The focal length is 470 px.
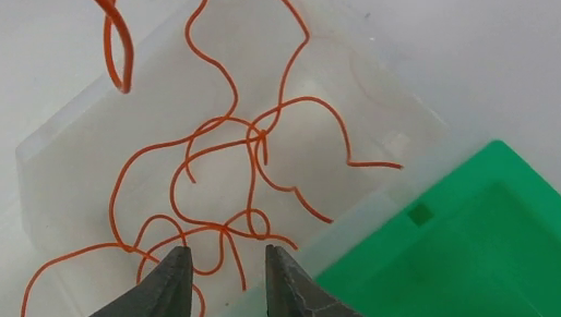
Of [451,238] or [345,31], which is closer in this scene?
[451,238]

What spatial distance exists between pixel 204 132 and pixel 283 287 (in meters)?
0.171

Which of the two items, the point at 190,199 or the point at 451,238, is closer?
the point at 451,238

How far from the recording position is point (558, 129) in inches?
9.20

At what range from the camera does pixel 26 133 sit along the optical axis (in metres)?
0.287

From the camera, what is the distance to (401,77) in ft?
0.835

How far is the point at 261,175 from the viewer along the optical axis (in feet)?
0.819

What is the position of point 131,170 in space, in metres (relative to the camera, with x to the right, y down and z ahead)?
(-0.086, 0.007, 0.265)

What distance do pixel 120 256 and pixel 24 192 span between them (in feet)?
0.265

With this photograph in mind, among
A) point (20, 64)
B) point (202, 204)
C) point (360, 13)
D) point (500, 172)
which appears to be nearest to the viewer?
point (500, 172)

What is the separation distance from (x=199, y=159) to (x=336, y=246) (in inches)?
4.87

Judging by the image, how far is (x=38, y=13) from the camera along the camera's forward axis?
316mm

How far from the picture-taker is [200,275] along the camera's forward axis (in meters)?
0.239

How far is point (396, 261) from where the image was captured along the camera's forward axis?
0.540 feet

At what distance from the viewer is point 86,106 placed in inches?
11.23

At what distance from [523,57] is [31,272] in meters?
0.287

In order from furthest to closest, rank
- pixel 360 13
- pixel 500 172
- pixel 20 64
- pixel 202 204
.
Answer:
pixel 20 64 → pixel 360 13 → pixel 202 204 → pixel 500 172

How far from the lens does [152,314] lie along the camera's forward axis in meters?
0.086

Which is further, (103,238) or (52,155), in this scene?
(52,155)

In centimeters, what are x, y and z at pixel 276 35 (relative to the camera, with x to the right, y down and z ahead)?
(-0.3, -6.9, 27.6)

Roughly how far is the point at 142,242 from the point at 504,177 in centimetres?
17.9

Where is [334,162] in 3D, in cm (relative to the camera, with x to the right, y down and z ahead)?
(2.7, 0.3, 24.5)

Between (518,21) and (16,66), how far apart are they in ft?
0.980
